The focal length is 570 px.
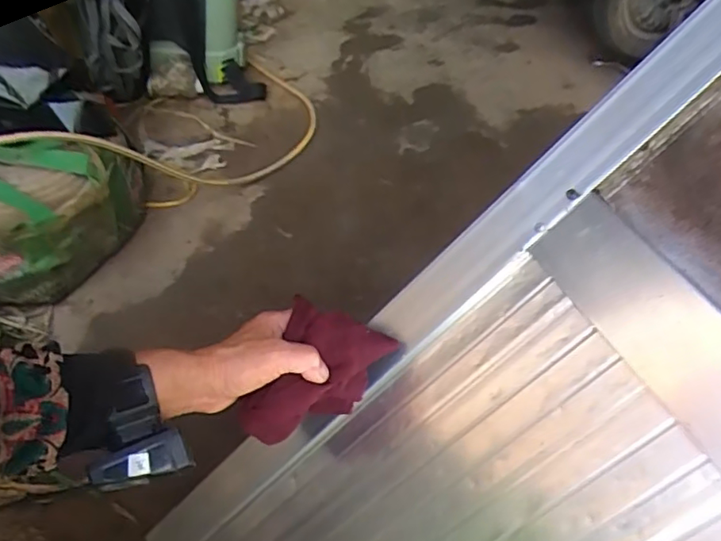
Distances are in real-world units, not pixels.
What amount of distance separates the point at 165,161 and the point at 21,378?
2.514 ft

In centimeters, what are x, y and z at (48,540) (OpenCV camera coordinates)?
(-35.4, 30.7, 64.5)

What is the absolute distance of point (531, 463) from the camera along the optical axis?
0.401 metres

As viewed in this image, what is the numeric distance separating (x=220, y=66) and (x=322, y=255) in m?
0.541

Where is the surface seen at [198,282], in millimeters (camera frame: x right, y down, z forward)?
(-253, 19, 891)

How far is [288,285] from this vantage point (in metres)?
0.899

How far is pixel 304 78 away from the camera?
132.9 centimetres

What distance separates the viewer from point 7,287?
0.770m

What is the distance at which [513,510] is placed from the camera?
1.298 ft

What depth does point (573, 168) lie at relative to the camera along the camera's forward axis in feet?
1.476

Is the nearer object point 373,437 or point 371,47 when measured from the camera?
point 373,437

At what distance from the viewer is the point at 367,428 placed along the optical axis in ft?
1.641

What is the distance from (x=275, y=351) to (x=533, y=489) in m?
0.211

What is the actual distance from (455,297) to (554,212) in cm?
10.6

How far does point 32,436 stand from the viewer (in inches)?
14.75

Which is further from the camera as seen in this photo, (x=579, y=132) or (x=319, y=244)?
(x=319, y=244)

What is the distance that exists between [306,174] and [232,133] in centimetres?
16.5

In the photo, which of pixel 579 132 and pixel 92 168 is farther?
pixel 92 168

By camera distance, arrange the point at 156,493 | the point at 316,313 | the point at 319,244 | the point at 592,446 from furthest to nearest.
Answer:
1. the point at 319,244
2. the point at 156,493
3. the point at 316,313
4. the point at 592,446

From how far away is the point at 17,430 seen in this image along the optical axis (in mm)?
363

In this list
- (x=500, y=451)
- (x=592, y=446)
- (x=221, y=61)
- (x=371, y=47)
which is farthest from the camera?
(x=371, y=47)

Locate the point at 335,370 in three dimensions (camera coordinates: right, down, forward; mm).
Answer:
(-21, 84, 475)

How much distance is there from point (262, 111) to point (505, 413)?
95.1 centimetres
